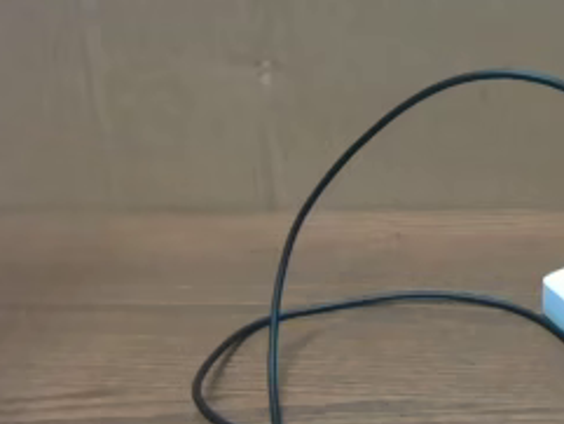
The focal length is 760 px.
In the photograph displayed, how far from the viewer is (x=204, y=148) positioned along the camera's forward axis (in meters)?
0.655

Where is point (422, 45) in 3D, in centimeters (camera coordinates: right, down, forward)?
(10.8, -12.7, 57.5)

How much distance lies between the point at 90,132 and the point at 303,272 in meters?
0.241

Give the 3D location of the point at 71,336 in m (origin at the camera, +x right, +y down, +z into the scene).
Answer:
(-0.132, 0.079, 0.504)

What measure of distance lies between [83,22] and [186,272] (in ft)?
0.728

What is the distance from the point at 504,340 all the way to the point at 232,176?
0.299m

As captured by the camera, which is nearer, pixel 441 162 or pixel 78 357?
pixel 78 357

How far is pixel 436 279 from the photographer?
516 millimetres

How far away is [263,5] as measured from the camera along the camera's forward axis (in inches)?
23.36

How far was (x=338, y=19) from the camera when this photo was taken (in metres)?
0.583

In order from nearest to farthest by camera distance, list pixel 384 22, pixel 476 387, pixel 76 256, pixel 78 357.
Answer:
pixel 476 387
pixel 78 357
pixel 384 22
pixel 76 256

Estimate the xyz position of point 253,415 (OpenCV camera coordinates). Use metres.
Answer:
(-0.014, 0.108, 0.407)

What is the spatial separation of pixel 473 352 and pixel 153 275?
0.250 metres

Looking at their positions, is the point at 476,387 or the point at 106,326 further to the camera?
the point at 106,326

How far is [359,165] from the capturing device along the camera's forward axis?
62.8 centimetres

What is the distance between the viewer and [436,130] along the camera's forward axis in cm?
59.9

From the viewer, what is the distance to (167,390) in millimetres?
439

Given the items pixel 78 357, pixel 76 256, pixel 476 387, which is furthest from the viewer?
pixel 76 256

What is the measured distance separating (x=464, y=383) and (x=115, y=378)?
0.202 meters

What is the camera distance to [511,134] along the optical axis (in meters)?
0.585

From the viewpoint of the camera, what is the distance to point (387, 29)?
1.894ft

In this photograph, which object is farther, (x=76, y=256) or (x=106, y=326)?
(x=76, y=256)

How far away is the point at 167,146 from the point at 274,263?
161 mm
